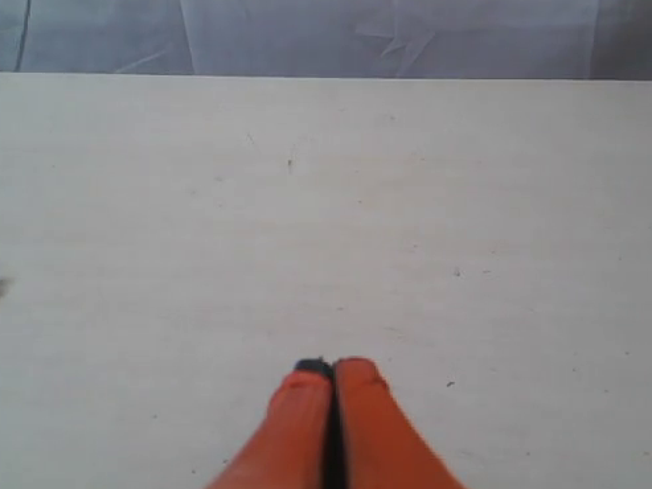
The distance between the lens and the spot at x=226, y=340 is 368 millimetres.
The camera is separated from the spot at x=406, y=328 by 371 millimetres.
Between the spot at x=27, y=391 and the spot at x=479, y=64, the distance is 596 millimetres.
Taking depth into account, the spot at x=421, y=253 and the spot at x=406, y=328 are 71 millimetres apart.
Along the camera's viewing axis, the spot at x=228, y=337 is 370 millimetres out.
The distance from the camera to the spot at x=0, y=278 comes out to 419 millimetres.
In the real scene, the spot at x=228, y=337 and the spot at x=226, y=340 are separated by 2 millimetres, point to point.
